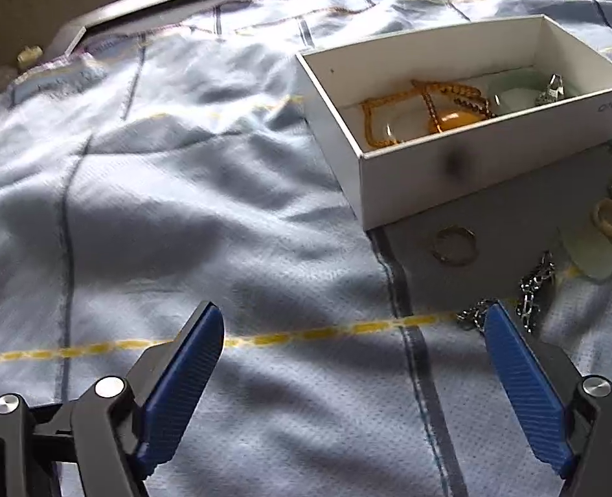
**How far off is the spot at pixel (73, 34) from whoever took this picture?**
about 41 centimeters

**Which one is closer up, the spot at pixel (214, 228) or the spot at pixel (481, 450)?**
the spot at pixel (481, 450)

**If I'm looking through this camera, how far away is the spot at pixel (78, 63)?**
about 33 centimeters

